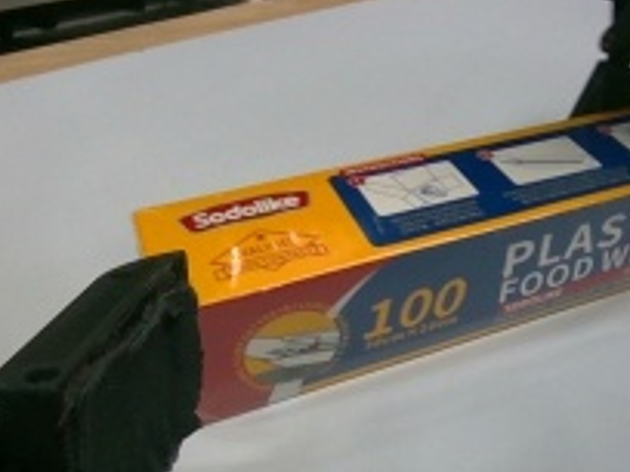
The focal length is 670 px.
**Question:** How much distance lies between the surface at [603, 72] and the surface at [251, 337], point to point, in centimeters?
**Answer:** Roughly 17.9 cm in a straight line.

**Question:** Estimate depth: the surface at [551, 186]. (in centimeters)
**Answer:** Around 22.6 cm.

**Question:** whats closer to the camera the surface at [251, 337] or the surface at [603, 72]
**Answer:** The surface at [251, 337] is closer to the camera.

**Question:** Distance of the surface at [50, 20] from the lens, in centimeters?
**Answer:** Roughly 170.6 cm.

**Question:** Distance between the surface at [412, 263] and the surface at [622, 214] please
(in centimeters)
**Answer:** Straight line: 8.4 cm.

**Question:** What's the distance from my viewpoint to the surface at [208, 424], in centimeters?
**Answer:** 21.5 cm or so.

